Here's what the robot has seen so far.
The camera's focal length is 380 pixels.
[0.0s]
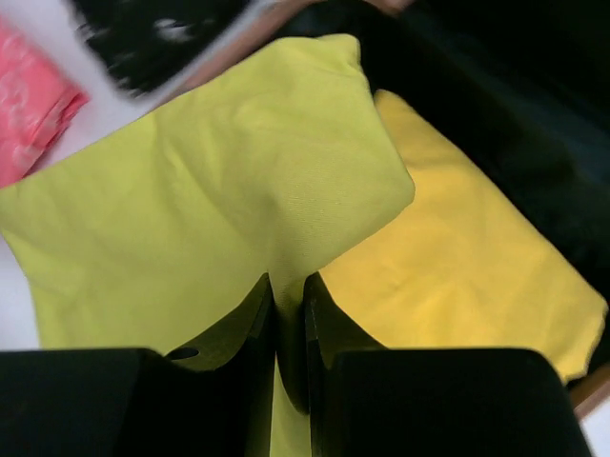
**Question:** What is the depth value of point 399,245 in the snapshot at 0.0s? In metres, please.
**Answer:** About 0.302 metres

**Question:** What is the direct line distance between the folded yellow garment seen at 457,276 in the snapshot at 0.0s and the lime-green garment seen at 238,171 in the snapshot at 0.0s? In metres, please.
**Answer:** About 0.214 metres

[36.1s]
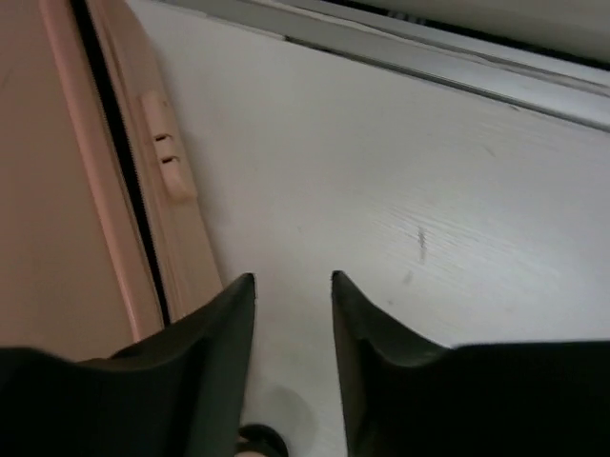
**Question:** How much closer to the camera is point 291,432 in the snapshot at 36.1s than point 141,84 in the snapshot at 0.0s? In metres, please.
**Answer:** 0.123 metres

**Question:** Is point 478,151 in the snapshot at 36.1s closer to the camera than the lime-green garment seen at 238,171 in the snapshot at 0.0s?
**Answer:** No

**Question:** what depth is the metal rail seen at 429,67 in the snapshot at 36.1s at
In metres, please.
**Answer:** About 0.299 metres

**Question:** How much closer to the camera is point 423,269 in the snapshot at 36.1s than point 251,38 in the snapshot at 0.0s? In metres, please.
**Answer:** 0.060 metres

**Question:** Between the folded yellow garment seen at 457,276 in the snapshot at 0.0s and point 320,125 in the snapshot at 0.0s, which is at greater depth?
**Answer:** The folded yellow garment seen at 457,276 in the snapshot at 0.0s

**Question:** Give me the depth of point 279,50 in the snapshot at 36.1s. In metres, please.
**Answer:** About 0.332 metres

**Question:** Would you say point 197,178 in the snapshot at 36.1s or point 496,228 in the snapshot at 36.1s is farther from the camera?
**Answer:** Point 197,178 in the snapshot at 36.1s

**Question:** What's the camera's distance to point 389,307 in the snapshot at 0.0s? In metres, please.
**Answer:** About 0.287 metres

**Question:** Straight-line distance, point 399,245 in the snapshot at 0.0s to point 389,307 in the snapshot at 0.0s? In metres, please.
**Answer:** About 0.051 metres

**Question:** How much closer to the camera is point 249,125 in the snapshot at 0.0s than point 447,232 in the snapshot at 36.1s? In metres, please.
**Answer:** 0.135 metres

